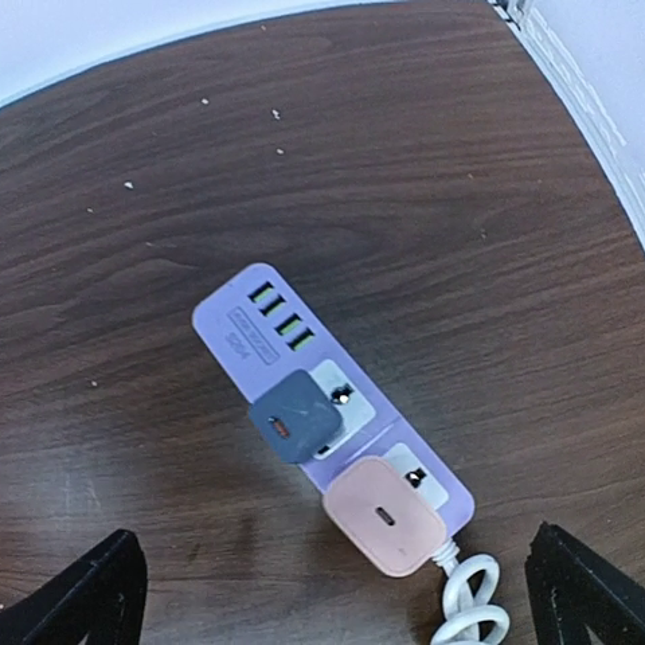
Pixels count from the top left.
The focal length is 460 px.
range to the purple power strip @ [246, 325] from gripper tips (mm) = 136
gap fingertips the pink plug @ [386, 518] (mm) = 56
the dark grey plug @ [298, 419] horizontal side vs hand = left
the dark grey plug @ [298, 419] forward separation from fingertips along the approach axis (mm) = 72
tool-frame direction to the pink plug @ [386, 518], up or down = down
